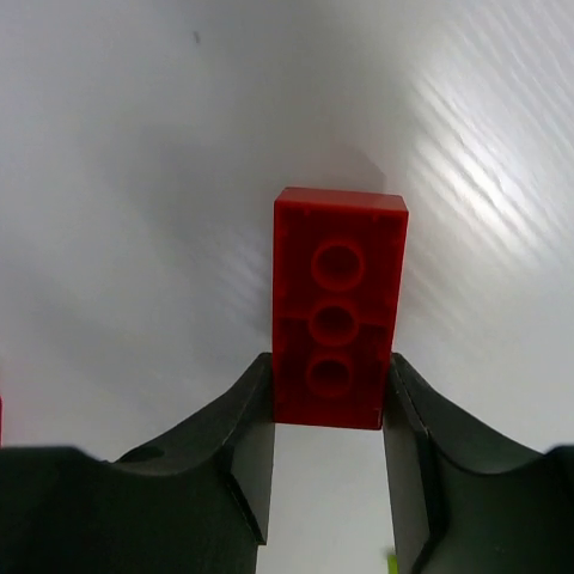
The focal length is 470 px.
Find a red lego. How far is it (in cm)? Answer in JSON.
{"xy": [336, 305], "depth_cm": 12.2}
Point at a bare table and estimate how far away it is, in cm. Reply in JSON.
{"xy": [521, 144], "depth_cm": 12.9}
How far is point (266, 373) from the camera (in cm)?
12.2
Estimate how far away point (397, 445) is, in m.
0.108
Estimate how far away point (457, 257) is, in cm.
14.4
